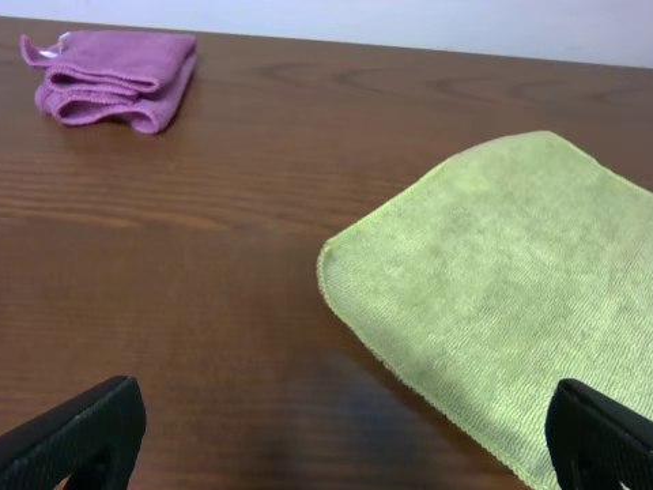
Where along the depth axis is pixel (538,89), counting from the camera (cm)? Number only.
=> 52
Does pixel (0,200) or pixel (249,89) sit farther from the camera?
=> pixel (249,89)
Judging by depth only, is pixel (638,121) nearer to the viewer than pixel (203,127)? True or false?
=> False.
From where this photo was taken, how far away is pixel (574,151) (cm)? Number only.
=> 43
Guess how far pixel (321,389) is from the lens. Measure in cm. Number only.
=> 24
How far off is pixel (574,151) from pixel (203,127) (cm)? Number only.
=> 36
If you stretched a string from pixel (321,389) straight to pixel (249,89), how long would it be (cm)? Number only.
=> 34
